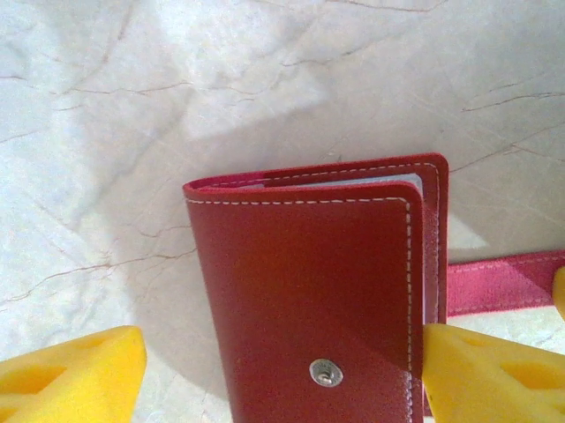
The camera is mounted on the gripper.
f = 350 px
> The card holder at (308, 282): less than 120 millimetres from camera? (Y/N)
Y
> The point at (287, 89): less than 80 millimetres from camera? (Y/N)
N
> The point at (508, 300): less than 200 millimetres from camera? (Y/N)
Y
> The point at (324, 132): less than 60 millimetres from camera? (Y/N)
N
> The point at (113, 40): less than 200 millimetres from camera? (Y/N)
Y
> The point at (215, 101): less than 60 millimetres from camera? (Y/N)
N
